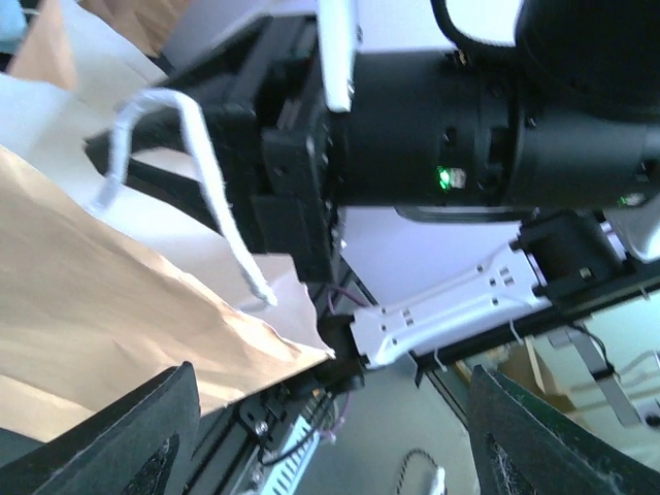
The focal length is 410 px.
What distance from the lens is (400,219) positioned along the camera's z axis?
726 millimetres

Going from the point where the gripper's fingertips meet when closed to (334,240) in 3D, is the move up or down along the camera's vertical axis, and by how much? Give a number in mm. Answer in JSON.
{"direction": "up", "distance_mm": 36}

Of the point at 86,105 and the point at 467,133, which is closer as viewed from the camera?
the point at 467,133

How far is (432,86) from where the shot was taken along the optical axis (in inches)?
4.86

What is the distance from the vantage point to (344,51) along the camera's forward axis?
111 millimetres

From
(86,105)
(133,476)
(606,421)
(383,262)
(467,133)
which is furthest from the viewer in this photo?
(606,421)

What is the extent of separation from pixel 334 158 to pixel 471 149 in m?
0.043

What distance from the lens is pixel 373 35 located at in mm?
596

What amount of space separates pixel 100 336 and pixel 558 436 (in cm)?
23.0

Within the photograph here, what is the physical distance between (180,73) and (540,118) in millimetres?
132

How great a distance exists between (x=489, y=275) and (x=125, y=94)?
0.330 metres

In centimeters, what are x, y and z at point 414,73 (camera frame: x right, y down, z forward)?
(2.6, -5.5, 12.6)

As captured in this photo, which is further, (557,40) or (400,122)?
(400,122)

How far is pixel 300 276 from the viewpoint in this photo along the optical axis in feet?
0.466

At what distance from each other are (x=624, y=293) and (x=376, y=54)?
325mm

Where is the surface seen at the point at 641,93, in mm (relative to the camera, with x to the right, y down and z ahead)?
(68, -34, 88)

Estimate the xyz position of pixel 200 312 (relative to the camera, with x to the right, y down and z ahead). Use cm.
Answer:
(-6.0, 2.9, 18.6)

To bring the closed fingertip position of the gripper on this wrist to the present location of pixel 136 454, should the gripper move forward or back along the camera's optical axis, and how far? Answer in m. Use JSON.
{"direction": "back", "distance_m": 0.028}

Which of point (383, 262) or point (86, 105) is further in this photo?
point (383, 262)

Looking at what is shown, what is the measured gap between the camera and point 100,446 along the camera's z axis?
0.192 ft

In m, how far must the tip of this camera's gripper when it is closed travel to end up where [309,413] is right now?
0.488

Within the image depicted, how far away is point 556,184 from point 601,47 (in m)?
0.049

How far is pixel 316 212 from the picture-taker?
4.67 inches

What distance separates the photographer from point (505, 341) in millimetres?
742

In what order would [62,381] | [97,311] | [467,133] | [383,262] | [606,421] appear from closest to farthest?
[467,133], [97,311], [62,381], [383,262], [606,421]

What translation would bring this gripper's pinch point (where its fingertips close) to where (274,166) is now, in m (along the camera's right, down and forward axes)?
(-0.016, -0.055, 0.012)

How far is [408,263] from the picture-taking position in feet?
2.502
